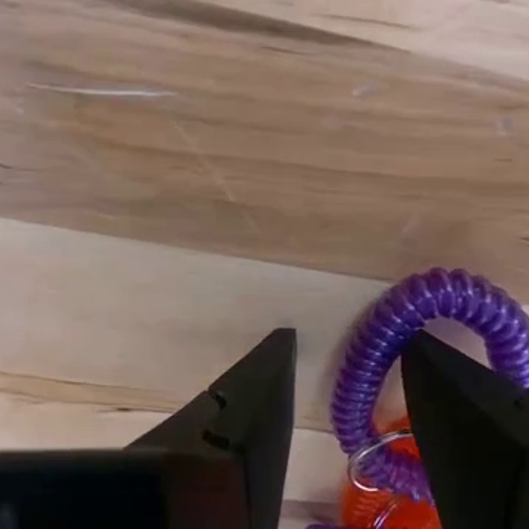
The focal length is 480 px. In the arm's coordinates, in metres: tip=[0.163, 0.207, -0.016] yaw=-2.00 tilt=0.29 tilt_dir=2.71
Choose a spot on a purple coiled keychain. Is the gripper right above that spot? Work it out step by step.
Purple coiled keychain: pixel (448, 331)
Where the gripper would land: (351, 347)
Offset right in the image ≈ 0.022 m
Offset up in the image ≈ 0.006 m
Image right, in the arm's axes = (cos(yaw), sin(yaw)) = (cos(-2.00), sin(-2.00)) = (-0.416, -0.909)
Image up, in the arm's axes = (-sin(yaw), cos(yaw)) = (0.909, -0.416)
Move = offset right × image right + offset up × image up = 0.022 × (-0.416, -0.909) + 0.006 × (0.909, -0.416) = (-0.004, -0.022) m
Target = tip + move = (0.163, 0.207) + (-0.004, -0.022) = (0.159, 0.185) m
Length of the move = √((-0.004)² + (-0.022)²) = 0.022 m
Lined up (within 0.02 m)? 0.022 ≥ 0.02, so no
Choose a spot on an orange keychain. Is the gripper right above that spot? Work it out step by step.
Orange keychain: pixel (360, 503)
Where the gripper would land: (351, 347)
Offset right in the image ≈ 0.006 m
Offset up in the image ≈ -0.058 m
Image right, in the arm's axes = (cos(yaw), sin(yaw)) = (cos(-2.00), sin(-2.00)) = (-0.416, -0.909)
Image up, in the arm's axes = (-sin(yaw), cos(yaw)) = (0.909, -0.416)
Move = offset right × image right + offset up × image up = 0.006 × (-0.416, -0.909) + (-0.058) × (0.909, -0.416) = (-0.055, 0.019) m
Target = tip + move = (0.163, 0.207) + (-0.055, 0.019) = (0.108, 0.226) m
Length of the move = √((-0.055)² + 0.019²) = 0.058 m
Lined up (within 0.02 m)? 0.058 ≥ 0.02, so no
